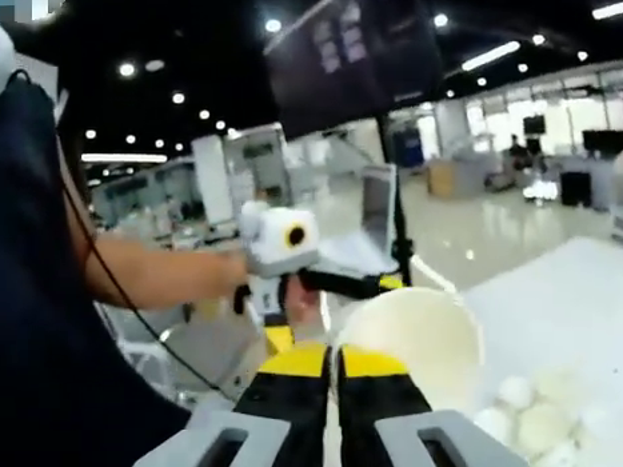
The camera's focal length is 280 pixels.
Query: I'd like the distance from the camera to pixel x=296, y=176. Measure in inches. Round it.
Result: 262 in.
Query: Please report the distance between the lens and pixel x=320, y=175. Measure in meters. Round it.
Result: 6.62 m.
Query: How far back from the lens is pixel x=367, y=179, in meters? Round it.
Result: 0.86 m.
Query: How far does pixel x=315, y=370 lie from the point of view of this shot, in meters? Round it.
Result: 0.09 m.
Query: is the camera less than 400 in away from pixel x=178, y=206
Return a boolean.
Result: True
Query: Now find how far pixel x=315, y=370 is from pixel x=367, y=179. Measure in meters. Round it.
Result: 0.82 m.
